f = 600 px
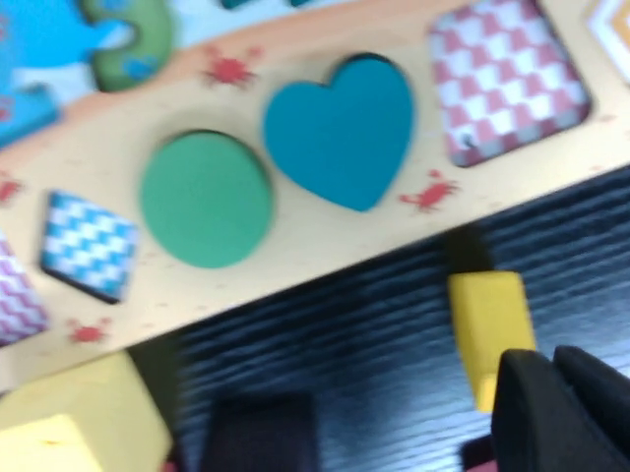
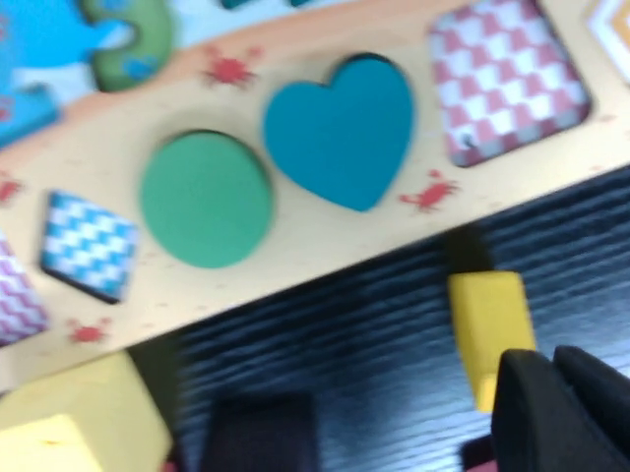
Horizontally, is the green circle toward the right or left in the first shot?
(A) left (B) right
(A) left
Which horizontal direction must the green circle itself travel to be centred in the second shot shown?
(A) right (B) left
(A) right
